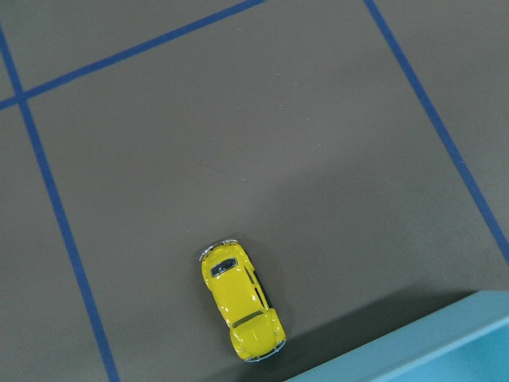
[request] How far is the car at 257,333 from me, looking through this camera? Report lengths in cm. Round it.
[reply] 32 cm
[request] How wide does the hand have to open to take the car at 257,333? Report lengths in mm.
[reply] 46 mm
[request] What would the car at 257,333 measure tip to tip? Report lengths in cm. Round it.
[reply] 11 cm
